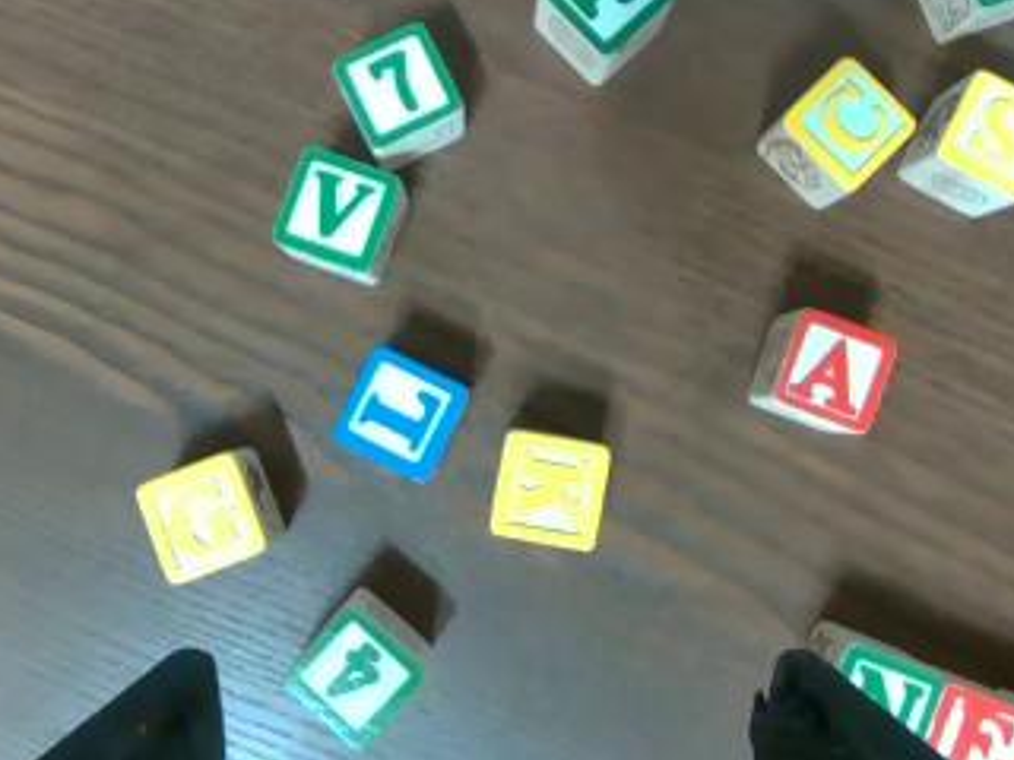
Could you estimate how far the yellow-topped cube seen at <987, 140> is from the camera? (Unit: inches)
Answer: It's about 11.7 in away.
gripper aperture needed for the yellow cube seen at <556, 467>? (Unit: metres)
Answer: Approximately 0.031 m.
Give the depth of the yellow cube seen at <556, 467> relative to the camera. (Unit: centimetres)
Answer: 29.3 cm, roughly.
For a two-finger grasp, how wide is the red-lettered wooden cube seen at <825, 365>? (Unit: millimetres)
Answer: Just about 35 mm.
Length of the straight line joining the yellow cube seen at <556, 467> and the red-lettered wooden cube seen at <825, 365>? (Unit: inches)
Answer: Around 3.3 in, point to point.
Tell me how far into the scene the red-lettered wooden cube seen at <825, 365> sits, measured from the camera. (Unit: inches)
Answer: Estimated at 11.6 in.
